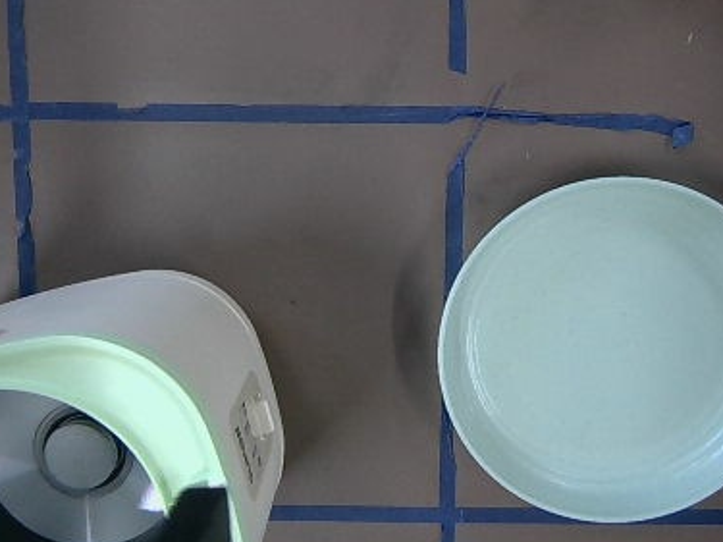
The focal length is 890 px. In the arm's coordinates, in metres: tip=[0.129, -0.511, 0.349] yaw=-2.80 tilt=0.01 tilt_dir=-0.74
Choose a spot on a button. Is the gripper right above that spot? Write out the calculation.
Button: at (259, 421)
Going straight down, the gripper lands at: (458, 230)
Gap right in the picture ≈ -0.102 m
Gap up in the picture ≈ -0.083 m
Picture right, in the arm's axes = (cos(yaw), sin(yaw)) = (cos(-2.80), sin(-2.80)) = (-0.942, -0.335)
Picture up, in the arm's axes = (-sin(yaw), cos(yaw)) = (0.335, -0.942)
Move = gap right × picture right + gap up × picture up = -0.102 × (-0.942, -0.335) + (-0.083) × (0.335, -0.942) = (0.068, 0.112) m
Target = tip + move = (0.129, -0.511) + (0.068, 0.112) = (0.197, -0.399) m
Length of the move = √(0.068² + 0.112²) = 0.131 m
Lined up (within 0.02 m)? 0.131 ≥ 0.02, so no
